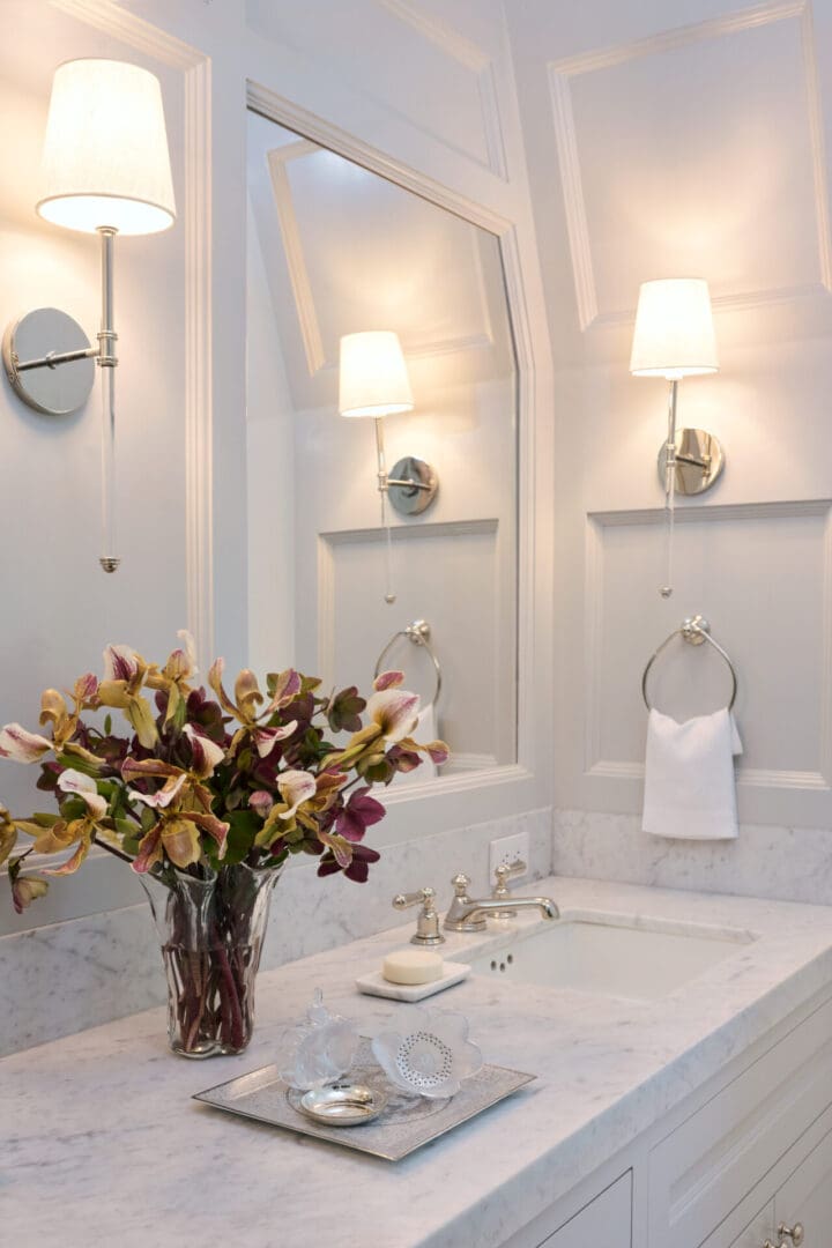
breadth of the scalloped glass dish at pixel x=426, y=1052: 0.11m
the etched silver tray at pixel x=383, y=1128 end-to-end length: 0.34m
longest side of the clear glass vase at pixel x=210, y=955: 0.20m
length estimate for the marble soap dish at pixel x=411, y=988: 0.14m
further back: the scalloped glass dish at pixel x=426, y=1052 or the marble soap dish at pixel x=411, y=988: the marble soap dish
